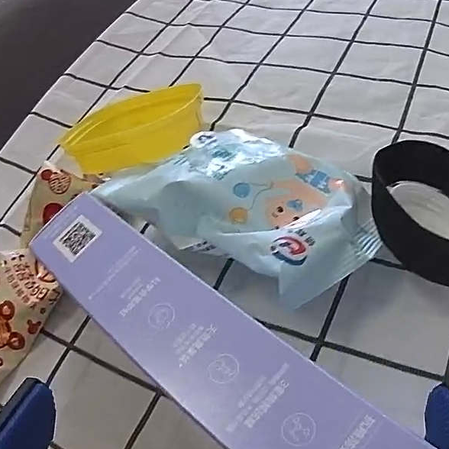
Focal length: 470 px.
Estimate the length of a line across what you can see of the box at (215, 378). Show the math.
Real size ≈ 2.9 cm
Edges: (188, 413), (259, 323)
Size in pixels = √((259 − 188)² + (413 − 323)²) = 115 px
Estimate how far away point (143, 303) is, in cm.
13.2
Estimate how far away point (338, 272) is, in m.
0.150
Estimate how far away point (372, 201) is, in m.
0.166
